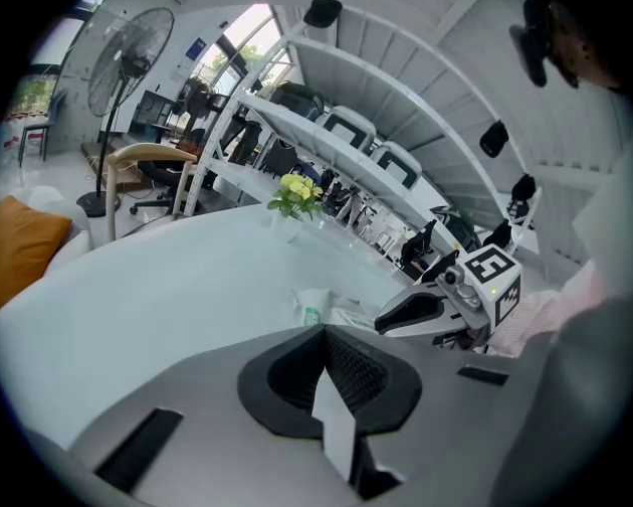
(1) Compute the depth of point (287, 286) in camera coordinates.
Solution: approximately 24 cm
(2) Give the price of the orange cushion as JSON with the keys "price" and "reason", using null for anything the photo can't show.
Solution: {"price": null, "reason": "The photo doesn't show what the cushion cost."}
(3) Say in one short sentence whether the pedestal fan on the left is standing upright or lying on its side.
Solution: The fan is standing upright.
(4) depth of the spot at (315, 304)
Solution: approximately 18 cm
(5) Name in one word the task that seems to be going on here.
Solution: Manipulation
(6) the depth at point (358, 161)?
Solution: approximately 56 cm
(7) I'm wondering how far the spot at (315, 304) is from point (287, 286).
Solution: approximately 8 cm
